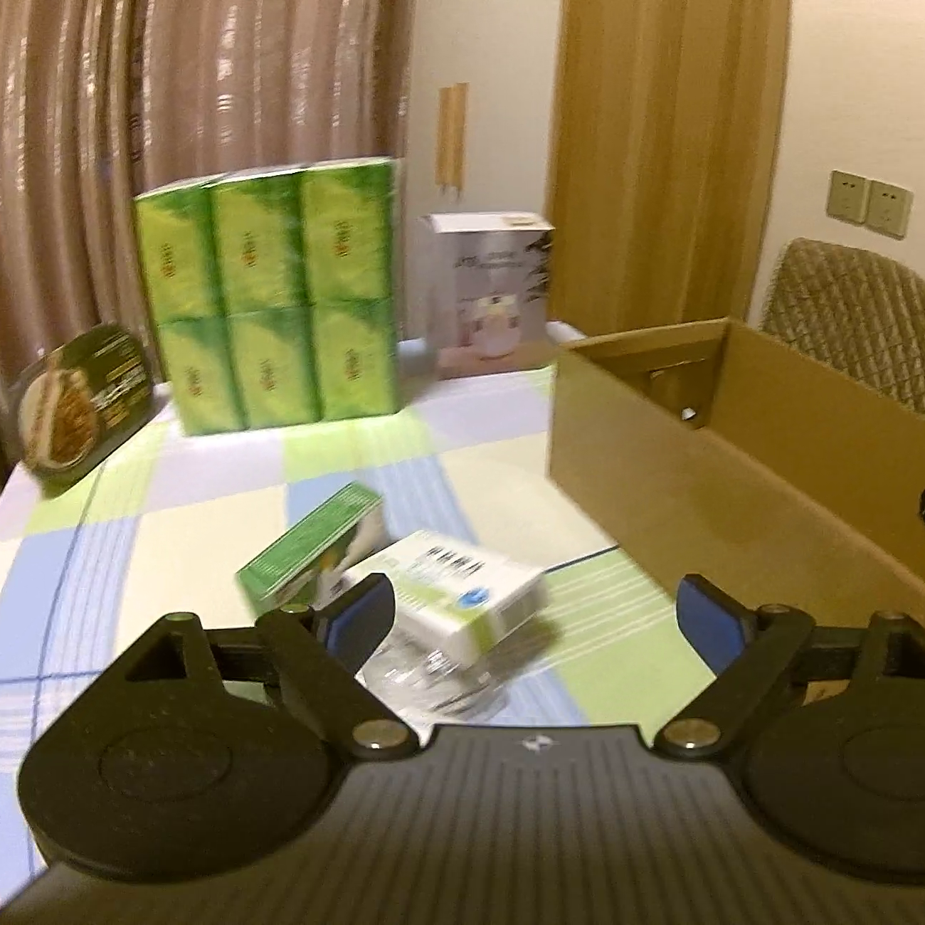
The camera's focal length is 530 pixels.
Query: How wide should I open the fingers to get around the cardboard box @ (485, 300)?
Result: 138 mm
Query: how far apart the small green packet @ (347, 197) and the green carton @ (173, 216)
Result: 165 mm
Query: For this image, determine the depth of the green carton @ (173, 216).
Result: 355 mm
